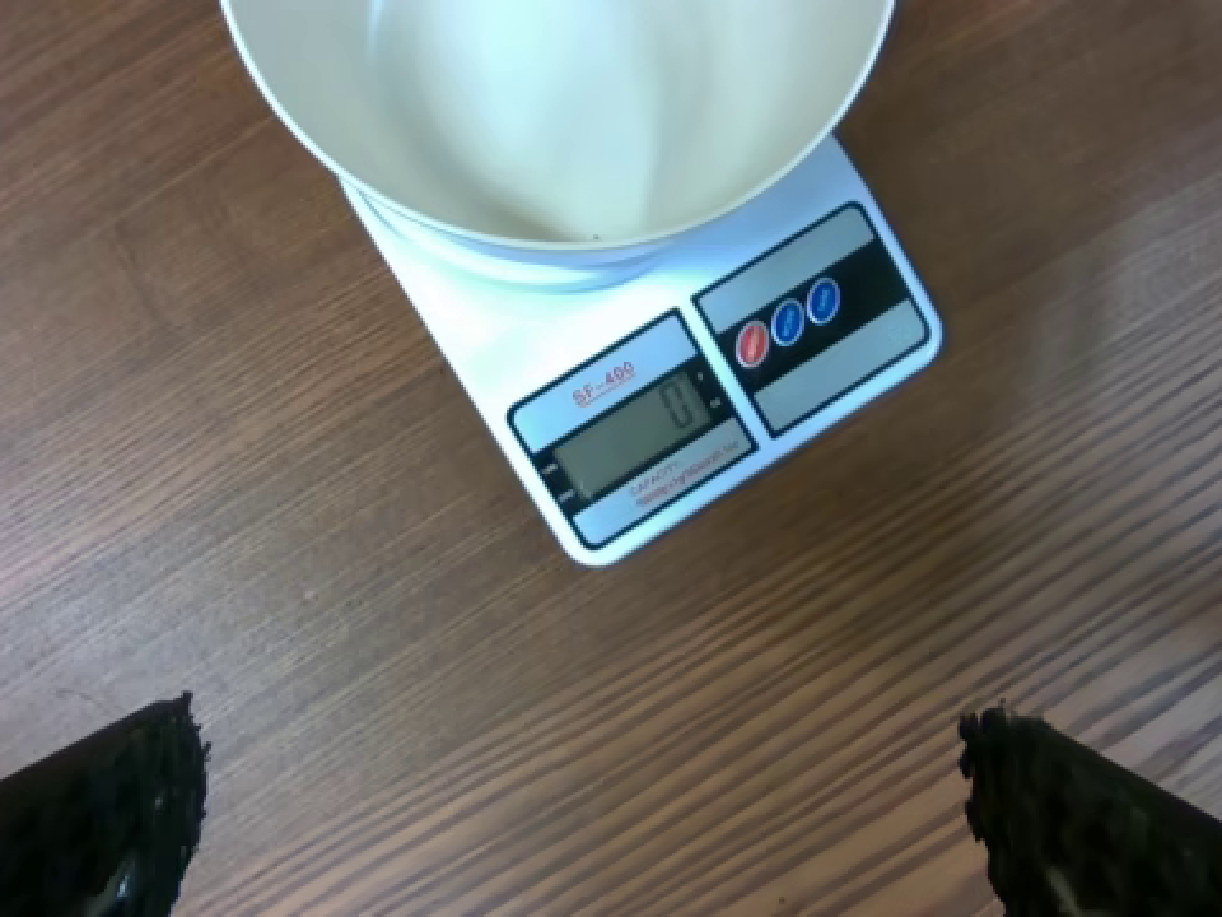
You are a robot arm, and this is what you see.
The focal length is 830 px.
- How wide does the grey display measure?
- ~2.0 centimeters.
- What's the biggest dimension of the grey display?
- ~5.1 centimeters.
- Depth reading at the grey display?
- ~27.7 centimeters.
